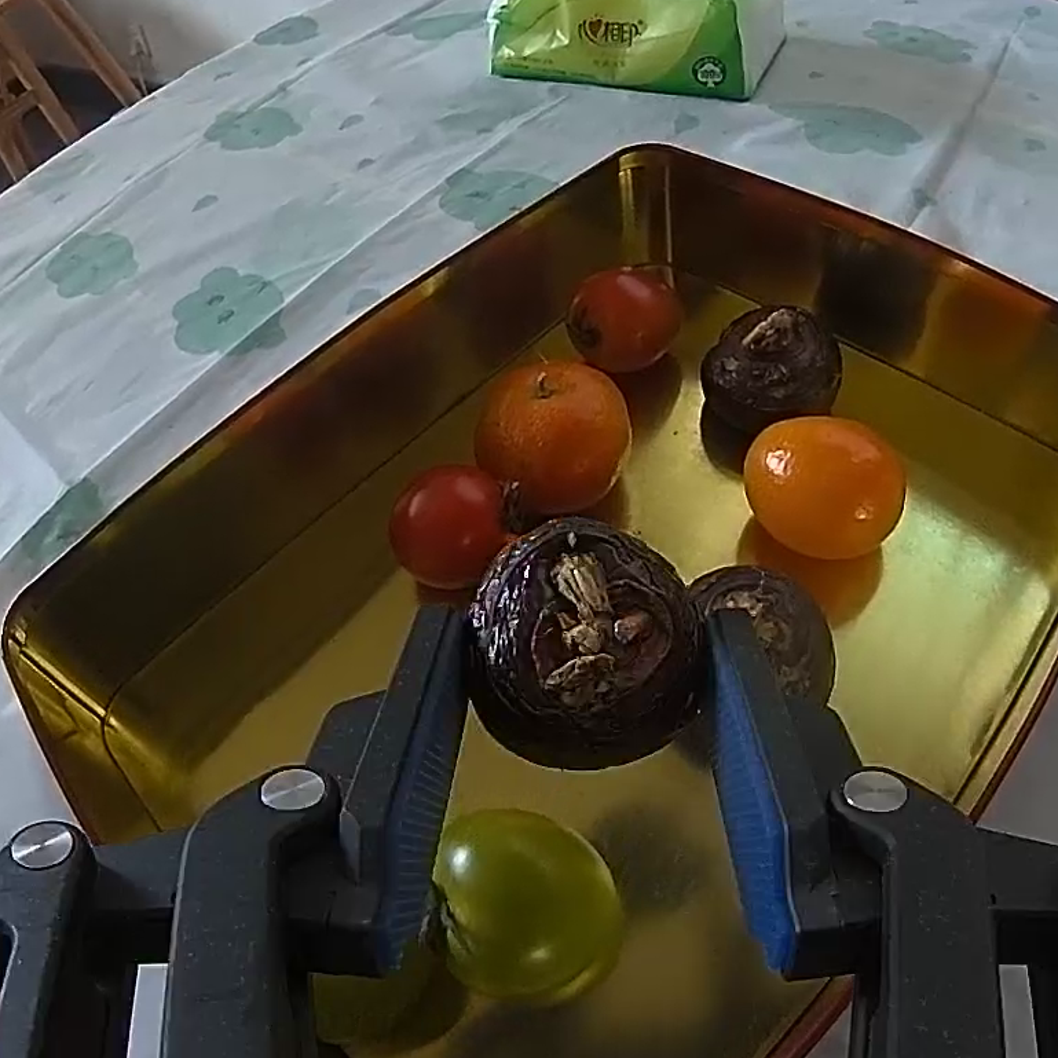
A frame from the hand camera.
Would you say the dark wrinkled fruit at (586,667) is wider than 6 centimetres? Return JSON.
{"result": false}
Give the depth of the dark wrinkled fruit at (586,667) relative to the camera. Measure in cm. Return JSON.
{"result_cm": 10.8}
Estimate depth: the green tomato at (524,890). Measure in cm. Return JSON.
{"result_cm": 13.1}
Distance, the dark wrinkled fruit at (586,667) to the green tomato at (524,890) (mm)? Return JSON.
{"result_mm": 57}
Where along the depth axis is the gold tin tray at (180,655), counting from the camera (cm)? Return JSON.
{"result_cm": 20.3}
